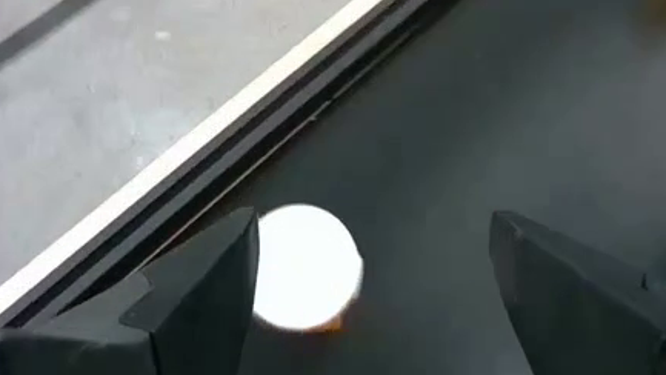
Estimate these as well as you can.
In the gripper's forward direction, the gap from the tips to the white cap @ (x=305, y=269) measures 0.062 meters.
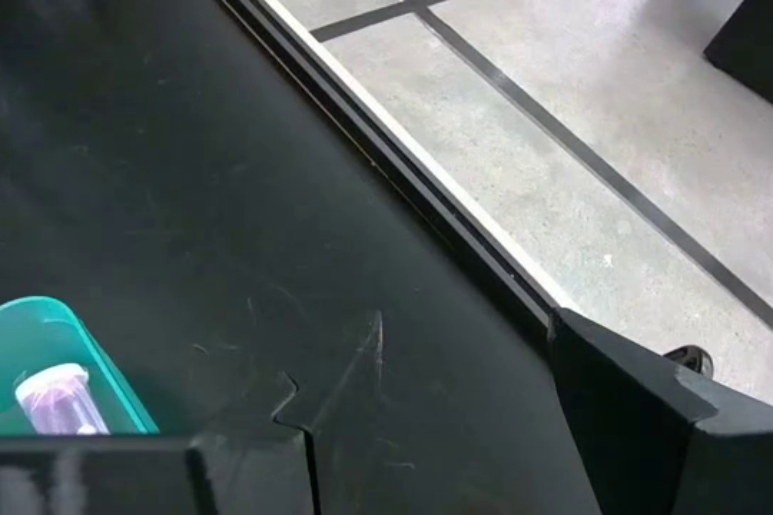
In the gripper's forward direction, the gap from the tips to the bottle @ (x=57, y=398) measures 0.082 meters.
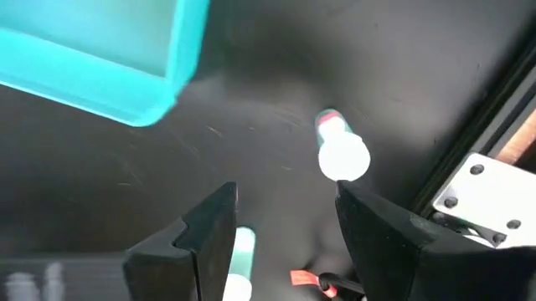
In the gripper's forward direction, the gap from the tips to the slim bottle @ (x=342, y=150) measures 0.043 meters.
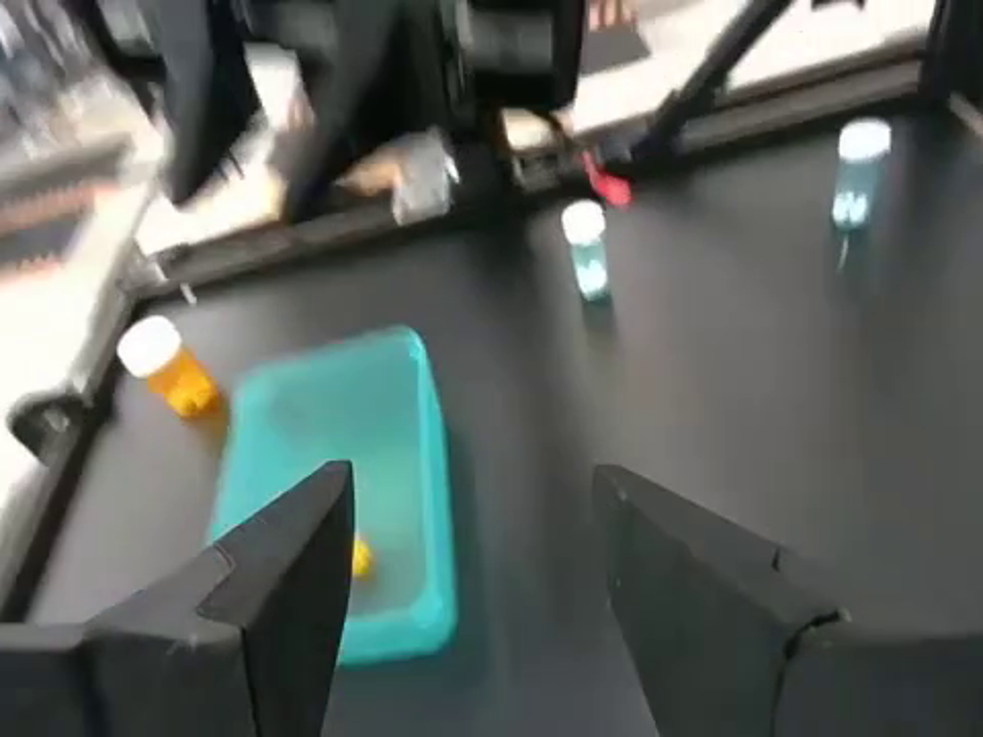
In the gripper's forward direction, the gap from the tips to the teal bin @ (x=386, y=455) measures 0.302 meters.
